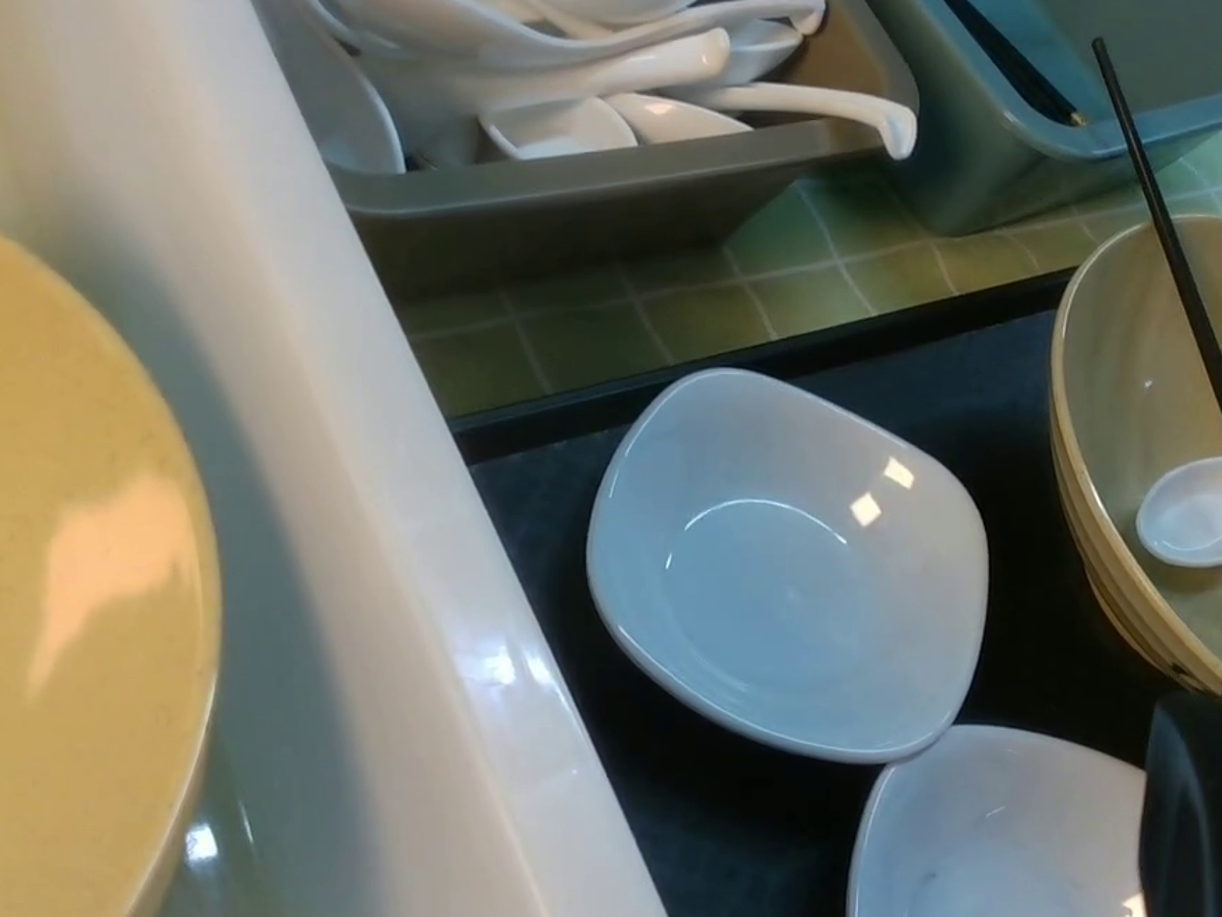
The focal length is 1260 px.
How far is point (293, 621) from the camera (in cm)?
26.6
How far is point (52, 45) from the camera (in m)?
0.33
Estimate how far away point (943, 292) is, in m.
0.54
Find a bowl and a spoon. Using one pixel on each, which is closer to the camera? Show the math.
Bowl: pixel (788, 560), depth ≈ 42.2 cm
Spoon: pixel (1197, 514), depth ≈ 48.6 cm
Comparison: 42.2 < 48.6
Closer: bowl
